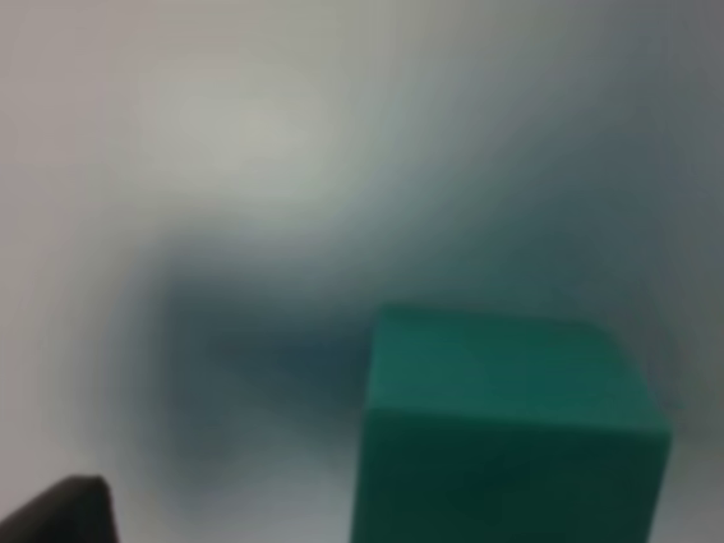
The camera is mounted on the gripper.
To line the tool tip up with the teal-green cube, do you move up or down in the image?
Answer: Up, in the camera frame.
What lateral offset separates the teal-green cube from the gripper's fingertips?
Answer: Around 0.4 inches right.
